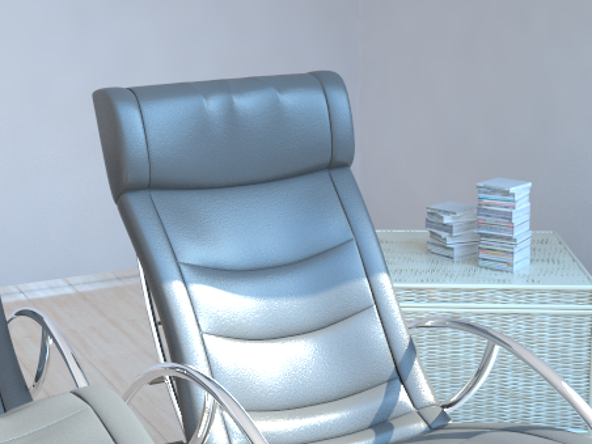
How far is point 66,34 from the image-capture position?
212 inches

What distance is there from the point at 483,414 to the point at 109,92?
175 centimetres

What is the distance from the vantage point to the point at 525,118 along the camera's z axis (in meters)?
5.04

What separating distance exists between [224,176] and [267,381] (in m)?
0.60

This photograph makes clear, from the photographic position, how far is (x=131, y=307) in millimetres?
5323

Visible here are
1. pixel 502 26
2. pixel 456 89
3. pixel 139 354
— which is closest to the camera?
pixel 139 354

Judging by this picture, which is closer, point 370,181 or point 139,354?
point 139,354

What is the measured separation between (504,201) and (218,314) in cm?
136

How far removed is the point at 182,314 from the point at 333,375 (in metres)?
0.44

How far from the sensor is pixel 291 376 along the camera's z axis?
10.1 ft

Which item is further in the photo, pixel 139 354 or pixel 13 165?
pixel 13 165

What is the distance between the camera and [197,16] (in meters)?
5.68

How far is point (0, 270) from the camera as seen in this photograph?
5.47m

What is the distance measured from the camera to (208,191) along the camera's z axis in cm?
324

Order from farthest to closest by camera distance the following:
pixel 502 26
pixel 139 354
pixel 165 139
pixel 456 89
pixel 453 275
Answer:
pixel 456 89 → pixel 502 26 → pixel 139 354 → pixel 453 275 → pixel 165 139

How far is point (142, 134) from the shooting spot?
122 inches

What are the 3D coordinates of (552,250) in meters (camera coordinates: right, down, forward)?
(0.91, 0.10, 4.33)

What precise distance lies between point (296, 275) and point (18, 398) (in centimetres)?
83

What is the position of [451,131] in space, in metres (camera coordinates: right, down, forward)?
(0.71, -0.42, 5.52)

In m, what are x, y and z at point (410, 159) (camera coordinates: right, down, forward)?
(0.56, -0.31, 5.85)

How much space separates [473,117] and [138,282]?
1785mm

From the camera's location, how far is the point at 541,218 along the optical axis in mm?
5035
